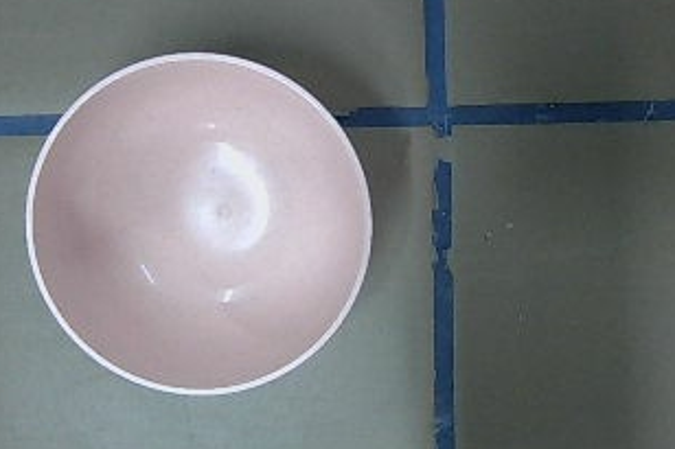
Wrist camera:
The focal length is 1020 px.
Question: Am I right that the pink bowl at (200, 213) is wider than 24 centimeters?
Answer: No.

Question: From this vantage point, how far off is the pink bowl at (200, 213)?
Answer: Around 49.8 centimeters.

